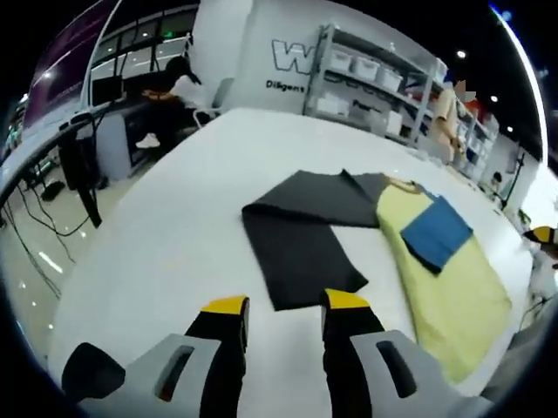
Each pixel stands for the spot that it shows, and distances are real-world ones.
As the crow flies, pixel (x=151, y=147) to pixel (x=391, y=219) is 179 cm.
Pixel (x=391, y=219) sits 25 cm from the camera.
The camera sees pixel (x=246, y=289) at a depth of 14 cm.
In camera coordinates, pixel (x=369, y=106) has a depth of 234 cm.
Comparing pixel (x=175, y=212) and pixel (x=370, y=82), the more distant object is pixel (x=370, y=82).
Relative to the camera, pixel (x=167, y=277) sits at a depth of 13 cm.
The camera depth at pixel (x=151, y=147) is 129 cm.
